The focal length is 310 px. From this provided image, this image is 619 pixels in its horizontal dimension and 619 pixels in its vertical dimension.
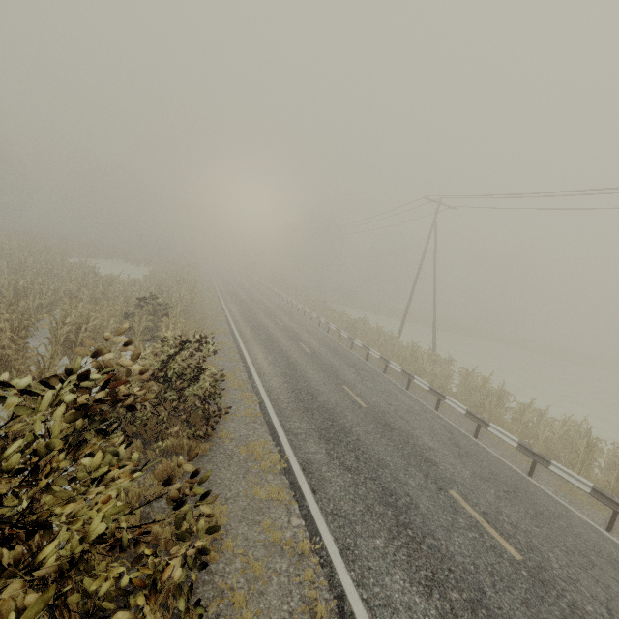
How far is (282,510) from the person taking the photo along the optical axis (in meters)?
6.07

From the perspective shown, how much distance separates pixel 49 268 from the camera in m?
18.2

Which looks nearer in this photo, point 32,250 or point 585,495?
point 585,495

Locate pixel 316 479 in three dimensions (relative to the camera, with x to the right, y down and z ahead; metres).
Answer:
(0.16, 3.80, 6.93)

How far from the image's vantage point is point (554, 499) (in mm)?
8414

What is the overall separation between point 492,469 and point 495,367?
1008 inches

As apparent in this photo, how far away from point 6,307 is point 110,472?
11.7m

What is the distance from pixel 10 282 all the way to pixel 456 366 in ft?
97.9

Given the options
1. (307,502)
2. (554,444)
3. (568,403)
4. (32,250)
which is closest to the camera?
(307,502)

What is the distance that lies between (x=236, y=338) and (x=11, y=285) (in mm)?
9698

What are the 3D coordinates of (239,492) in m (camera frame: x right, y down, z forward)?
(-1.42, 3.70, 6.25)

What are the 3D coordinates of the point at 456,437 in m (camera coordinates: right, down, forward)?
(5.06, 4.42, 10.68)

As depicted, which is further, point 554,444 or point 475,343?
point 475,343

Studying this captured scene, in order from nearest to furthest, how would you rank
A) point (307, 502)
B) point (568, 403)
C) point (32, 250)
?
point (307, 502) < point (32, 250) < point (568, 403)

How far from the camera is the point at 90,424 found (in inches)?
148

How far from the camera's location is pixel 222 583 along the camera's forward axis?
14.5 feet

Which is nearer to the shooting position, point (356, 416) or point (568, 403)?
point (356, 416)

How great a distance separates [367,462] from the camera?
7.88m

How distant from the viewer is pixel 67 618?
3309 millimetres

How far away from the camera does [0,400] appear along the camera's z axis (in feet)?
8.64

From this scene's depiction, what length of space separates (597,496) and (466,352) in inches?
1178

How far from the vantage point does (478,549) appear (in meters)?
5.88
